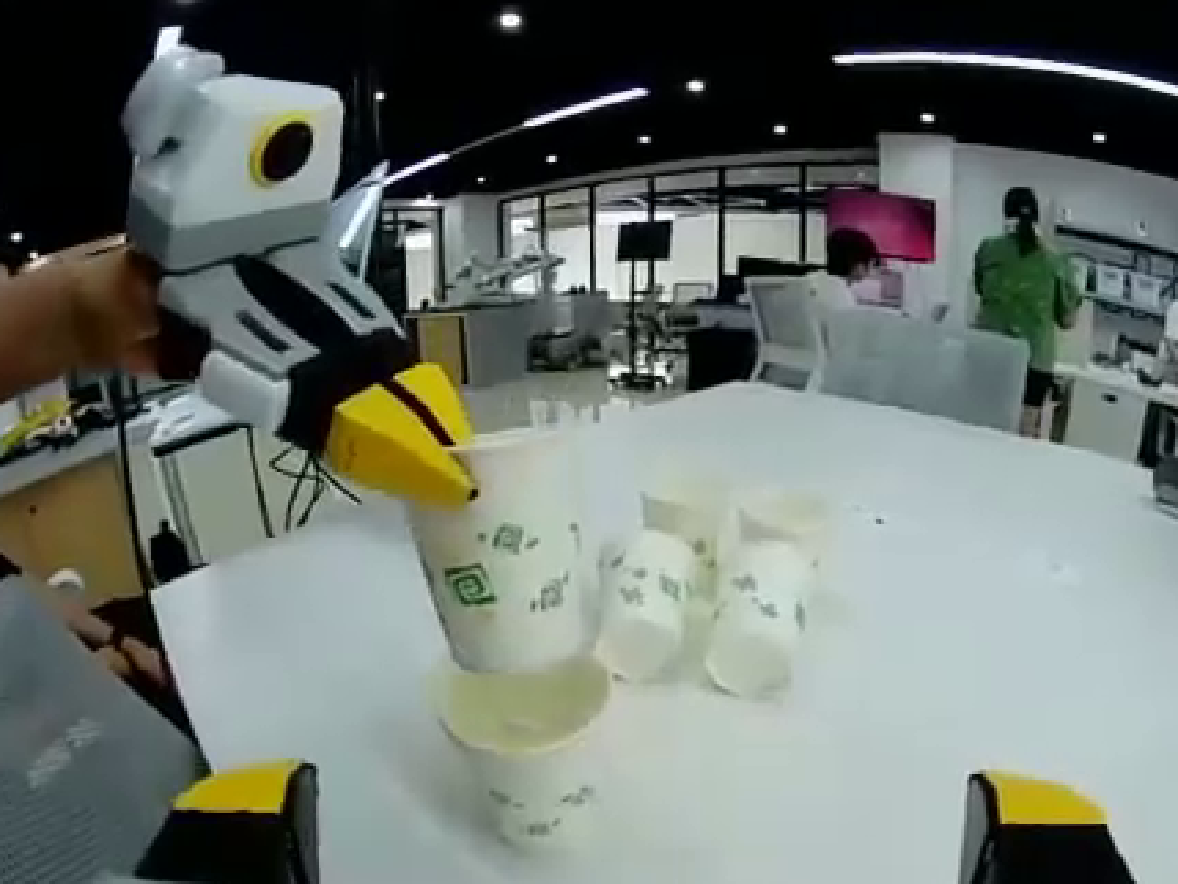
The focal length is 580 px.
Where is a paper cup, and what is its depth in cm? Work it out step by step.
Pixel: (649, 586)
Endpoints: (630, 680), (659, 535)
Span in pixels = sqrt((659 - 630)^2 + (680 - 535)^2) = 148 px
True span: about 10.1 cm
Distance from the camera = focal length * true span / span in pixels = 580 * 10.1 / 148 = 39.6 cm
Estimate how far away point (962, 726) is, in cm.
30.2
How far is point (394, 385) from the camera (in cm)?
17.6
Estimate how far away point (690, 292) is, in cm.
539.4
